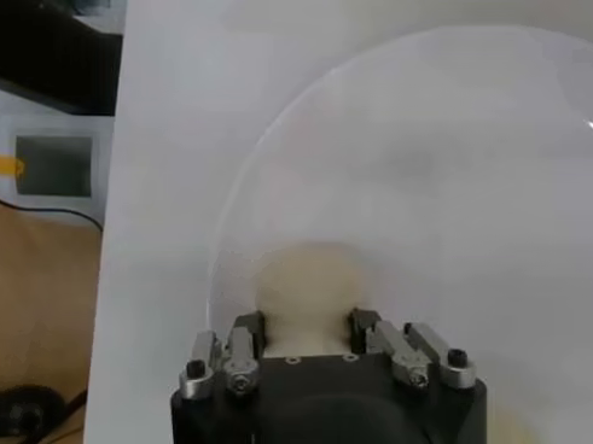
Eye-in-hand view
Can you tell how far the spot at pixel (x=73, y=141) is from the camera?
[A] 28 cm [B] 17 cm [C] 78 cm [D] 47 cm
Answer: C
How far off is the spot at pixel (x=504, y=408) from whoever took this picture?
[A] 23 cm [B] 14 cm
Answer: A
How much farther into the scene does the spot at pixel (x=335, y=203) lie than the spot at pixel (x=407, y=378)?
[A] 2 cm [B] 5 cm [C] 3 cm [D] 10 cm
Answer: D
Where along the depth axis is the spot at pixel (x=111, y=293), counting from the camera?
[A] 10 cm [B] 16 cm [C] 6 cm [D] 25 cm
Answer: D
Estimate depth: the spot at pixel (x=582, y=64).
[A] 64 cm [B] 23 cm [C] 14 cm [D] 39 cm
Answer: B
